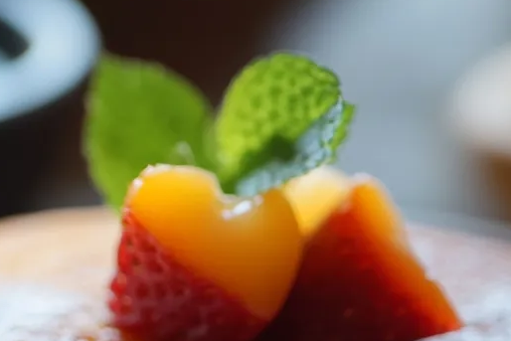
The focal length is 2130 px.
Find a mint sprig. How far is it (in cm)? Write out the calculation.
Location: (223, 143)
Edge pixels: (85, 129), (351, 116)
Size in the image = √((351 − 85)² + (129 − 116)²) = 266 px
Physical size ≈ 3.4 cm
Depth = focal length × physical size ÷ size in the image = 2130 × 3.4 ÷ 266 = 27.2 cm
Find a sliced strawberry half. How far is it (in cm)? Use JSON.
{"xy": [360, 285], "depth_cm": 25.4}
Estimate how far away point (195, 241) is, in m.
0.252
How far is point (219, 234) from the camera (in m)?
0.253
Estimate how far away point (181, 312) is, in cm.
25.5
